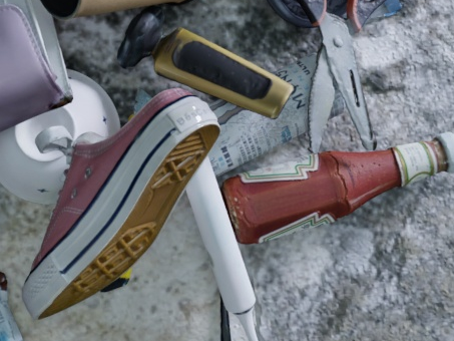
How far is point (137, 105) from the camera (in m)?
0.778
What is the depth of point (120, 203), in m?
0.667
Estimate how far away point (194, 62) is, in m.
0.725
